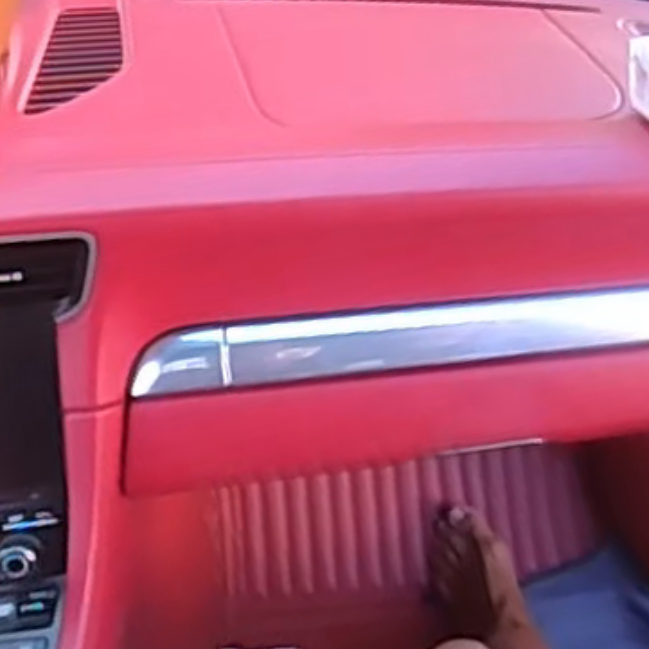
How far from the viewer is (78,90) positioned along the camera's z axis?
2.511ft

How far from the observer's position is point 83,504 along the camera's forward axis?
2.270 ft

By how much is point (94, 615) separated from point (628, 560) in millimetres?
647

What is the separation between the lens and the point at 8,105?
761 mm

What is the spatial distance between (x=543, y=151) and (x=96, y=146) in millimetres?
295

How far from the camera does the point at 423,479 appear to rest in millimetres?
1218

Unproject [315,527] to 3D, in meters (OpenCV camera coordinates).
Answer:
(-0.005, 0.216, 1.221)

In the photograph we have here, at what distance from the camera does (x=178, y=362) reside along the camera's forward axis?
0.706 meters

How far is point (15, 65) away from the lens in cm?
79.5

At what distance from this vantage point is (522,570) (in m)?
1.229

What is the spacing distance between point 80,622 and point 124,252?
0.218 meters

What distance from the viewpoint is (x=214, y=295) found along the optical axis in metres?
0.705

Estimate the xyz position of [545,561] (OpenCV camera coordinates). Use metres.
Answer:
(0.248, 0.262, 1.222)

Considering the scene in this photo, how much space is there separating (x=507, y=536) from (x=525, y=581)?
0.056 meters

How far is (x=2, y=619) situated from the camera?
0.704 metres

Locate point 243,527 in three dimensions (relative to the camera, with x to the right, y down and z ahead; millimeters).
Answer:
(-81, 212, 1214)

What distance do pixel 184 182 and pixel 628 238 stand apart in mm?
294
